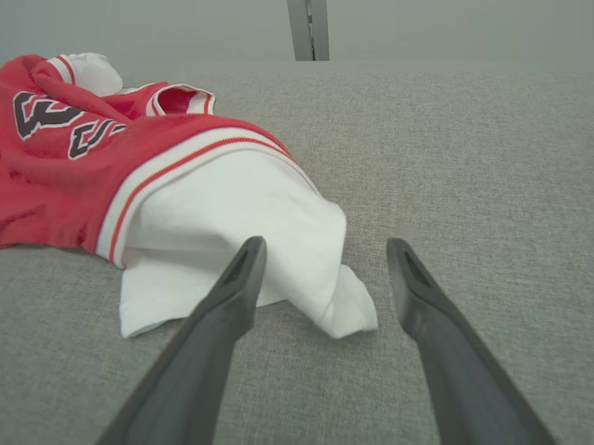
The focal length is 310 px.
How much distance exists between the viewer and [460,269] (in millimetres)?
140

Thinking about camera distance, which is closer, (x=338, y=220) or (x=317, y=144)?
(x=338, y=220)

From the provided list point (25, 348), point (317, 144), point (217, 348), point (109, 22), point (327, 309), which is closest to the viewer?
point (217, 348)

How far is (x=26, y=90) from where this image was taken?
25.2 centimetres

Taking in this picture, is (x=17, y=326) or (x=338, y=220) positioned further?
(x=17, y=326)

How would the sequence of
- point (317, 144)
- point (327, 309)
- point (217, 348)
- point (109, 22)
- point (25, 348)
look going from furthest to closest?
1. point (109, 22)
2. point (317, 144)
3. point (25, 348)
4. point (327, 309)
5. point (217, 348)

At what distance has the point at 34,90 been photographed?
255mm

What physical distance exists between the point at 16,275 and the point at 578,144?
14.16 inches

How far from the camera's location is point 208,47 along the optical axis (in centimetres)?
67.9

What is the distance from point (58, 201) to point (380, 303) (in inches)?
7.69

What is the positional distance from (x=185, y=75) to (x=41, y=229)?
24.9 centimetres

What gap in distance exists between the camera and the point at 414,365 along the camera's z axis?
4.63 inches

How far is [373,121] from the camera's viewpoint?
0.758ft

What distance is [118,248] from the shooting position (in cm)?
14.7

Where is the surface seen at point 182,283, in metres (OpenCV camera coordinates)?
(-0.054, 0.029, 0.148)

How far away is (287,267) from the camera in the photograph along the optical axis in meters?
0.11

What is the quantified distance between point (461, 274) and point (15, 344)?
0.22 metres

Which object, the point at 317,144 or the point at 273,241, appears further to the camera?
the point at 317,144

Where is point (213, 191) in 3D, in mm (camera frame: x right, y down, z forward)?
(-33, -13, 125)

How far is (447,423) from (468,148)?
18.3 cm

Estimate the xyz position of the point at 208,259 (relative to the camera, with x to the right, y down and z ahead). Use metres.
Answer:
(-0.041, 0.017, 0.145)

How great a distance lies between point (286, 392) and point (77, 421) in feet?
0.29

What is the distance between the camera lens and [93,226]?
153 mm
